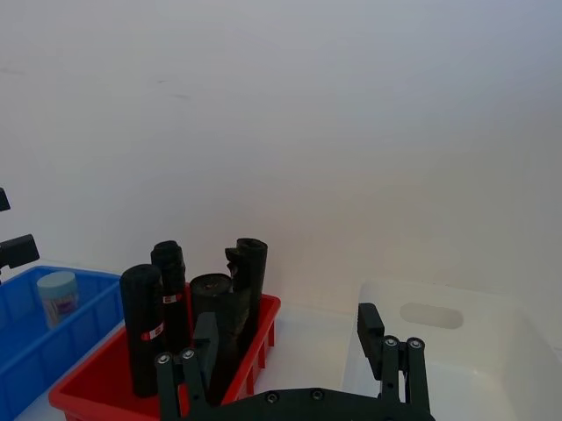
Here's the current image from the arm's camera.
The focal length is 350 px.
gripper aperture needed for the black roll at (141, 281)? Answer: around 3.8 cm
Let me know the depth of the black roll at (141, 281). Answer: around 37.1 cm
